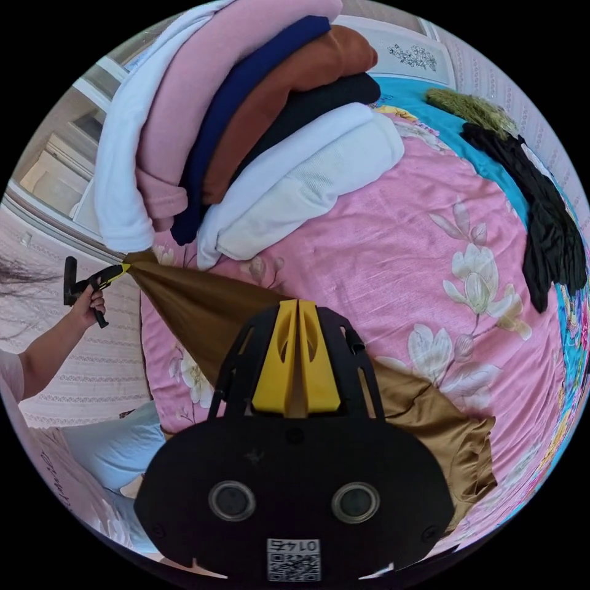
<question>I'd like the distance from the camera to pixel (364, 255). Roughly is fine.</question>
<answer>From the lens, pixel (364, 255) is about 19 cm away.</answer>
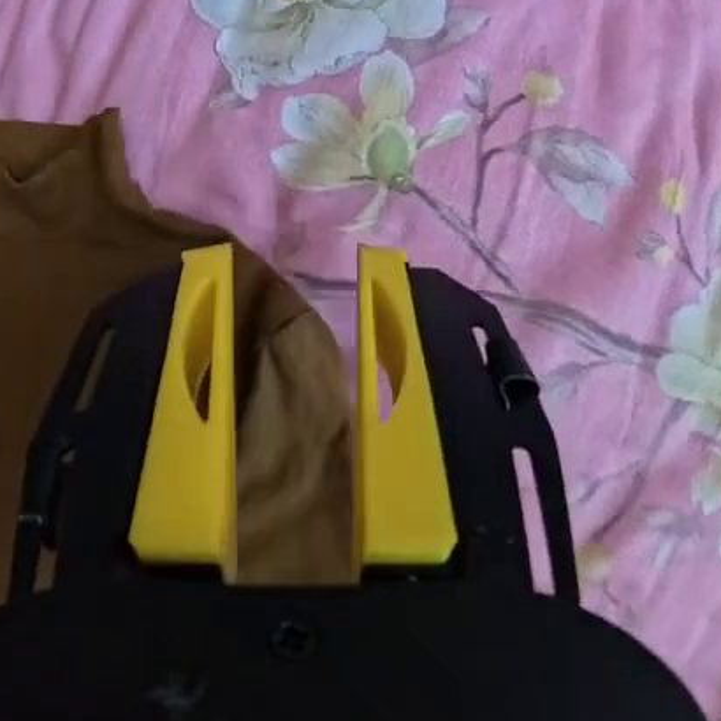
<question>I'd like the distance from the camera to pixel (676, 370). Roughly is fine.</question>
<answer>From the lens, pixel (676, 370) is about 20 cm away.</answer>
